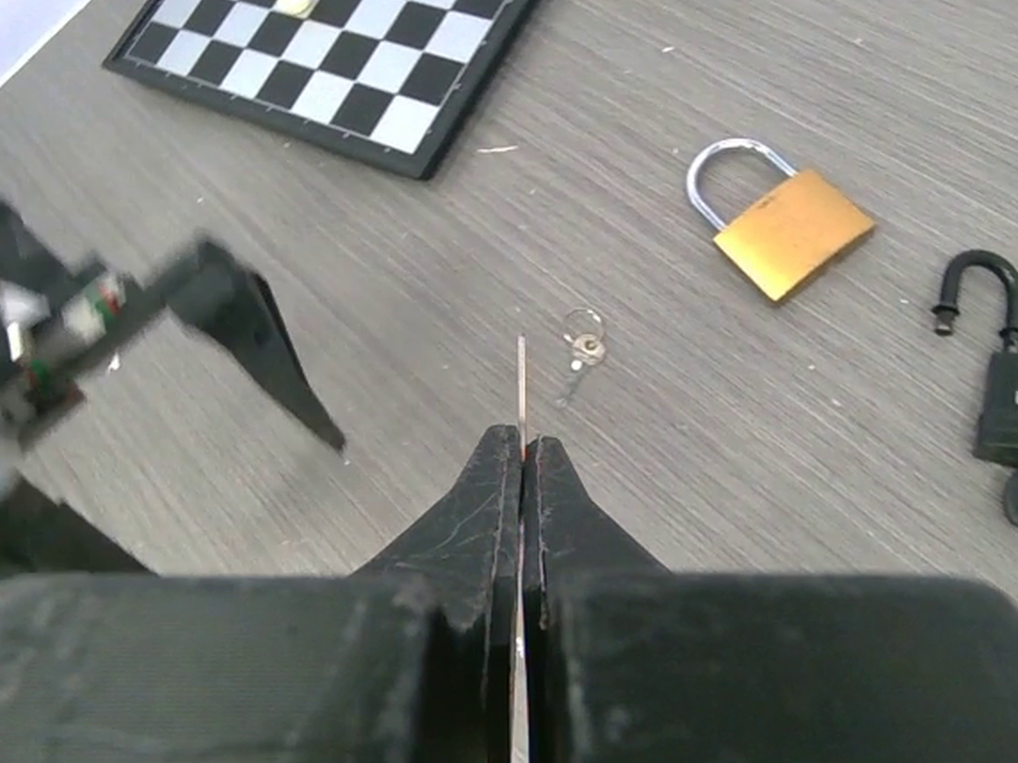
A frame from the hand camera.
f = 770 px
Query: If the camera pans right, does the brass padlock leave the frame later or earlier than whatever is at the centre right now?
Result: Later.
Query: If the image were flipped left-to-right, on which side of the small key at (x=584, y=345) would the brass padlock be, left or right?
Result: Left.
